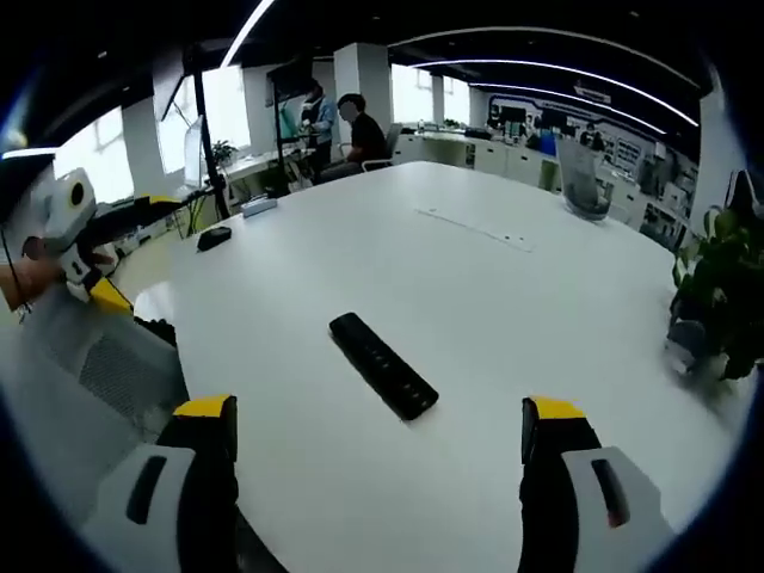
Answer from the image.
> I'd like the distance from the camera to the broad white tabletop at x=478, y=299.
Approximately 334 millimeters
> Which is the more faraway one, the black remote control at x=383, y=365 or the white counter at x=501, y=322?
The white counter
> Does the black remote control at x=383, y=365 measure wider than 20 millimeters across?
Yes
